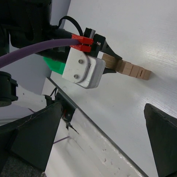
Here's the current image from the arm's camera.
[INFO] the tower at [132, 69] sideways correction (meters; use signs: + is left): -0.067
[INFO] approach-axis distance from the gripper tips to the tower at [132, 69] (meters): 0.190
